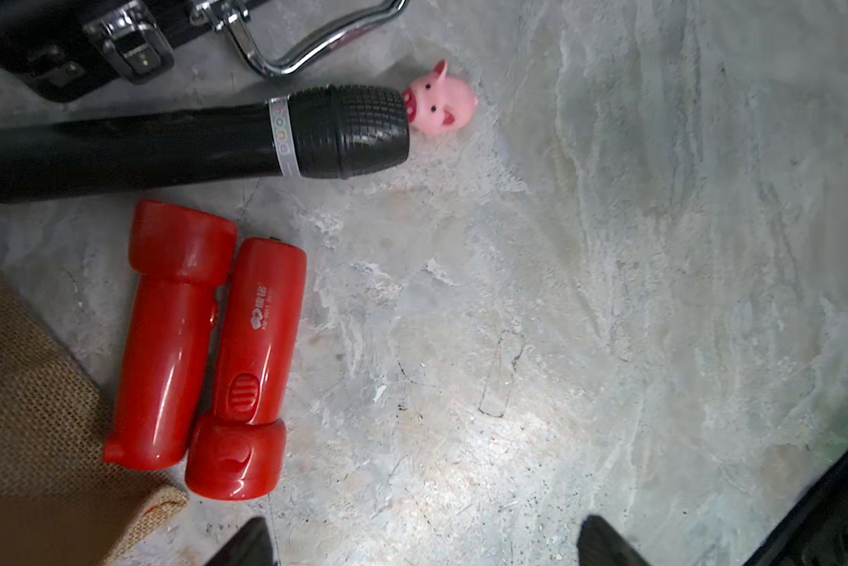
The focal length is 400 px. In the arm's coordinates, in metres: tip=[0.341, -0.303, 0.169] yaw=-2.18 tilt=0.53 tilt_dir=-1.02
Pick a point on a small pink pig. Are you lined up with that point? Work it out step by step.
Small pink pig: pixel (440, 99)
Where the gripper would land: (367, 394)
Offset right in the picture ≈ 0.038 m
Offset up in the picture ≈ 0.157 m
Picture right, in the arm's axes = (cos(yaw), sin(yaw)) = (cos(-2.18), sin(-2.18)) = (-0.572, -0.820)
Picture up, in the arm's axes = (-sin(yaw), cos(yaw)) = (0.820, -0.572)
Move = offset right × picture right + offset up × picture up = 0.038 × (-0.572, -0.820) + 0.157 × (0.820, -0.572) = (0.107, -0.121) m
Target = tip + move = (0.341, -0.303) + (0.107, -0.121) = (0.448, -0.424) m
Length of the move = √(0.107² + (-0.121)²) = 0.162 m
Lined up (within 0.02 m)? 0.162 ≥ 0.02, so no
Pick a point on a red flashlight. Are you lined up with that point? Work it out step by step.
Red flashlight: pixel (242, 433)
Where the gripper would land: (367, 394)
Offset right in the picture ≈ -0.064 m
Offset up in the picture ≈ -0.007 m
Picture right, in the arm's axes = (cos(yaw), sin(yaw)) = (cos(-2.18), sin(-2.18)) = (-0.572, -0.820)
Picture up, in the arm's axes = (-sin(yaw), cos(yaw)) = (0.820, -0.572)
Move = offset right × picture right + offset up × picture up = -0.064 × (-0.572, -0.820) + (-0.007) × (0.820, -0.572) = (0.031, 0.056) m
Target = tip + move = (0.341, -0.303) + (0.031, 0.056) = (0.372, -0.247) m
Length of the move = √(0.031² + 0.056²) = 0.064 m
Lined up (within 0.02 m)? 0.064 ≥ 0.02, so no
